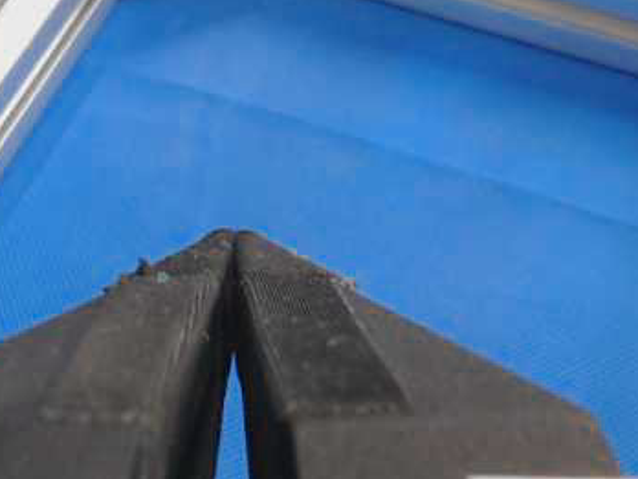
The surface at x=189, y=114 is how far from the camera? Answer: Approximately 308mm.
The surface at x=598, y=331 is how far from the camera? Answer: Approximately 281mm.
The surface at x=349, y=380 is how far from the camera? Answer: Approximately 85mm.
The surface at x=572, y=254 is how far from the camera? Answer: Approximately 294mm.
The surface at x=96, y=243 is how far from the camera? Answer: Approximately 278mm.
